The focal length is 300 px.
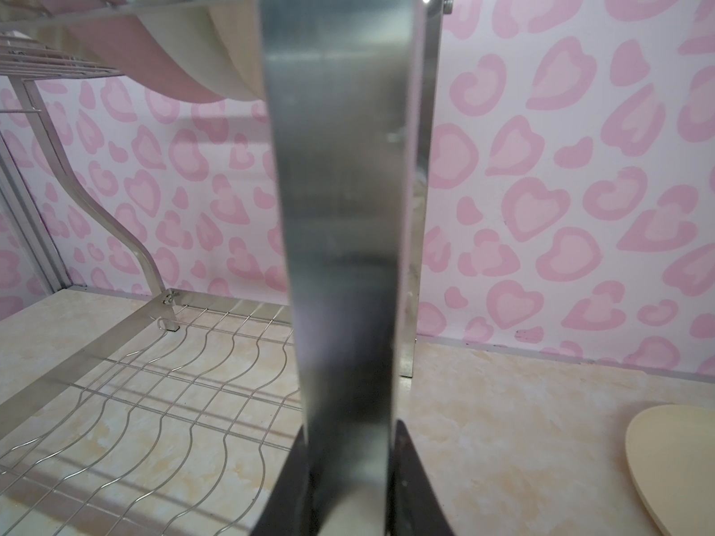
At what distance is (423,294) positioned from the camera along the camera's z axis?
1.521ft

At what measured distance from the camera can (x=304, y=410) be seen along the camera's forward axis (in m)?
0.057

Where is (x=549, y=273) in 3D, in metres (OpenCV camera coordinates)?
(0.256, 0.007, 0.408)

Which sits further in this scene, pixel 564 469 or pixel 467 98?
pixel 467 98

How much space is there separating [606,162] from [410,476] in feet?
1.361

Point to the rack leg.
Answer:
(340, 232)

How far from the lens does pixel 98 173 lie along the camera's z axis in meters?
0.517

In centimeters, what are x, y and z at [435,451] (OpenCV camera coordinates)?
(8.1, 17.7, 31.1)

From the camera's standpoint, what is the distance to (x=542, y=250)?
40.0cm

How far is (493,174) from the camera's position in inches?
14.84

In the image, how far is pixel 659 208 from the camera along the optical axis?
351mm

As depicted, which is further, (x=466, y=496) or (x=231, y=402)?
(x=231, y=402)

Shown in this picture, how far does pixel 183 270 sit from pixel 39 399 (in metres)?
0.268

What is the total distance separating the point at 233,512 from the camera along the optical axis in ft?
0.866

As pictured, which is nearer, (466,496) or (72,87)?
(466,496)

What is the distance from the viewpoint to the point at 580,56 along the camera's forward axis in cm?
31.5

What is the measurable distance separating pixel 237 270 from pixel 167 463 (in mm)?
294

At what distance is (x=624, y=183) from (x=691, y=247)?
10.8 cm
